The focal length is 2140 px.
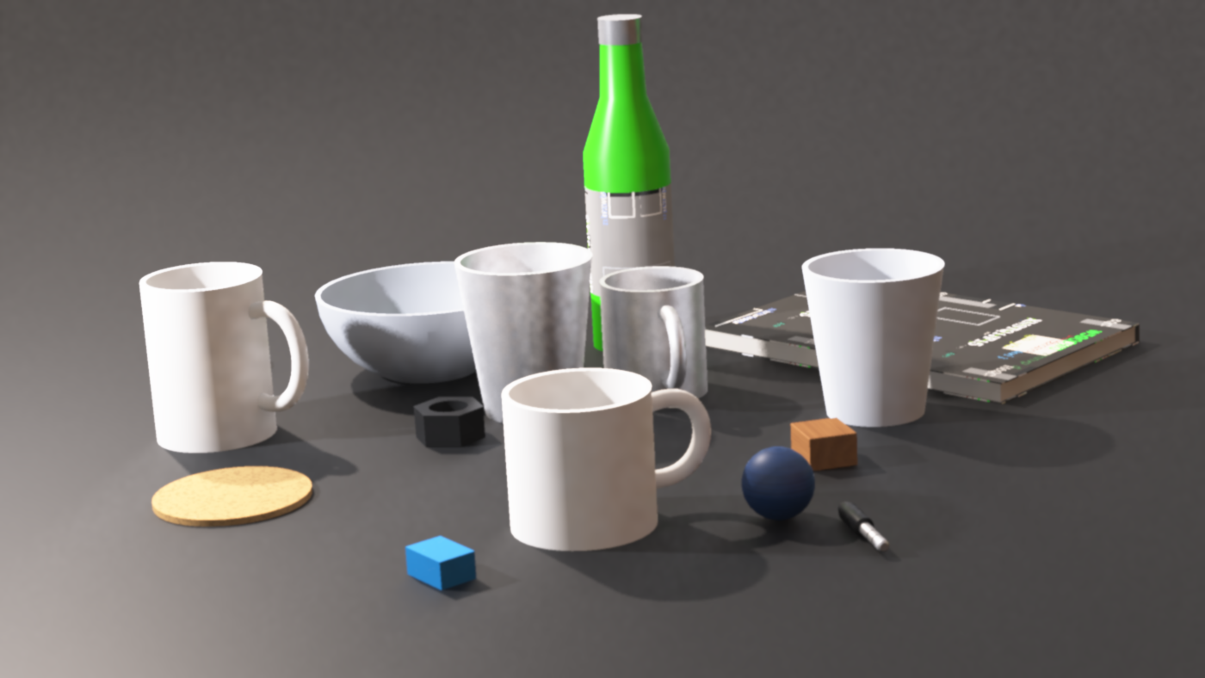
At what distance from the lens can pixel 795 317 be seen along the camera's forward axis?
151.2 cm

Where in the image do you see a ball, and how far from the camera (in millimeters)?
(778, 483), 1136 millimeters

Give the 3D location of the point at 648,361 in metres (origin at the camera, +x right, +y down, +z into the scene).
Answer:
(0.029, 0.015, 1.363)

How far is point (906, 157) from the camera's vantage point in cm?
214.2

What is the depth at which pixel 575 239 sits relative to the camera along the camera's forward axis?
185.5 centimetres

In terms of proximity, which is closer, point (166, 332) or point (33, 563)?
point (33, 563)

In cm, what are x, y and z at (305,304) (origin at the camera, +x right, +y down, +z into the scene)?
(-23.4, -2.7, 168.2)

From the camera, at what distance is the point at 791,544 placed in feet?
3.681

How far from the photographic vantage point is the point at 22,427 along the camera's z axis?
4.590 ft

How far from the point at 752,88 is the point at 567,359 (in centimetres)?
134.0

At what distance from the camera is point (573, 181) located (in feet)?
6.926

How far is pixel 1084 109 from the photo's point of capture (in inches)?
92.69

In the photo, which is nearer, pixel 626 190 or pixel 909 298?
pixel 909 298

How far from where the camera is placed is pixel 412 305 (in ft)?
5.025

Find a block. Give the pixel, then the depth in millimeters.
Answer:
(441, 563), 1082 millimeters

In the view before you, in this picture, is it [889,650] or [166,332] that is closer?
[889,650]

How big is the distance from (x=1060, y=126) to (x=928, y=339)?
1031mm

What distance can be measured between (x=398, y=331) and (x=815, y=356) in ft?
0.915

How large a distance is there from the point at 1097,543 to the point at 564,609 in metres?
0.280
